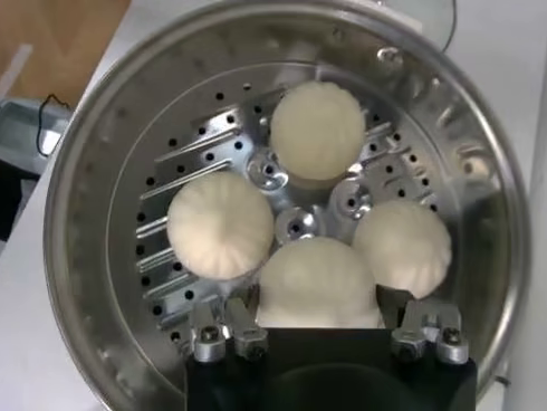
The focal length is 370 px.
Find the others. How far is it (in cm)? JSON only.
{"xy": [220, 225], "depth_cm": 24.1}
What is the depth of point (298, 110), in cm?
27.3
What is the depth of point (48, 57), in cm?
122.5
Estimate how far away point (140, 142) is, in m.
0.280
